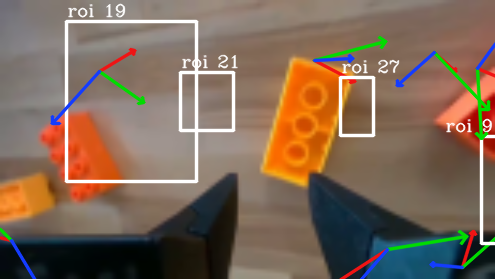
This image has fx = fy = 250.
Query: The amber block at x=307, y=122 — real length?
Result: 6.5 cm
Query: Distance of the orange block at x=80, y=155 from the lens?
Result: 18.7 cm
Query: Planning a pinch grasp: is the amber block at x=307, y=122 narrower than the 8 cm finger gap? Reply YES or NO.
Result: YES
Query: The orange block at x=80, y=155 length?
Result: 6.4 cm
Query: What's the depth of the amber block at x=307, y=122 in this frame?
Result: 13.6 cm
